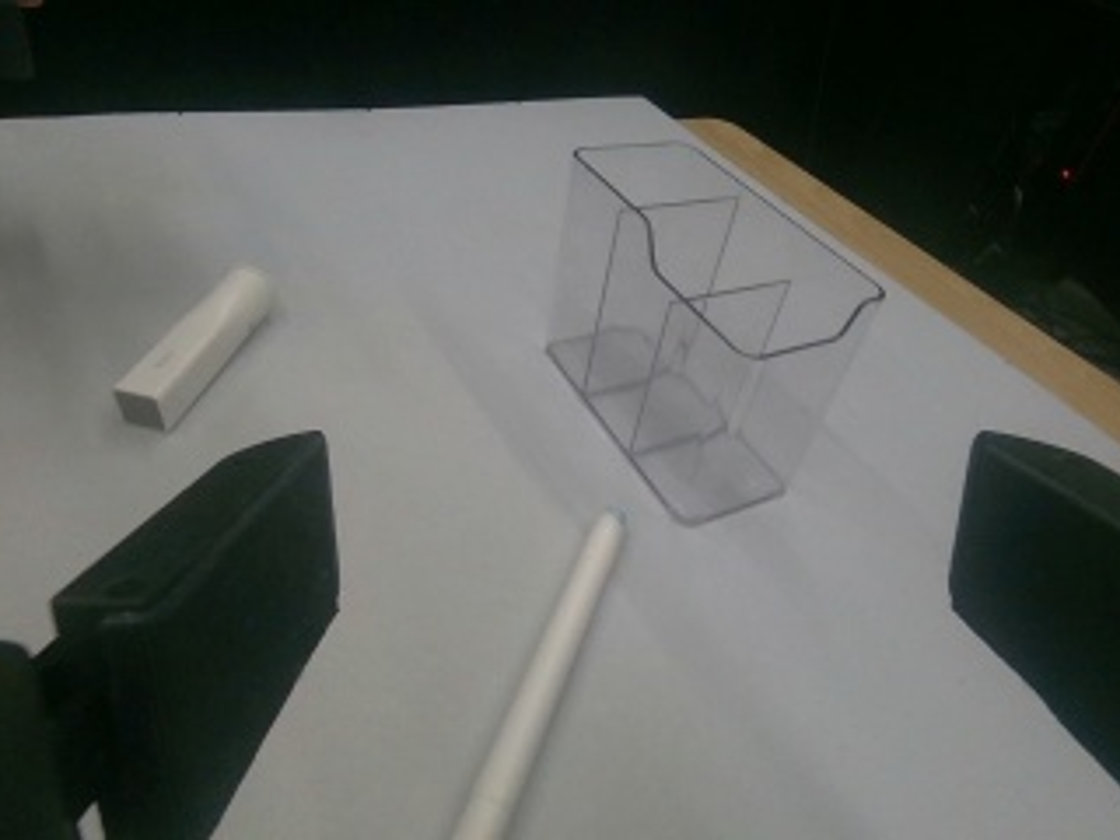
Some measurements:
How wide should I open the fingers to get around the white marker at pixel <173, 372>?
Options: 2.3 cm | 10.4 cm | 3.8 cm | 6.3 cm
2.3 cm
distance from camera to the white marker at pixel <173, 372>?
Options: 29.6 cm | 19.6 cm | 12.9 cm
29.6 cm
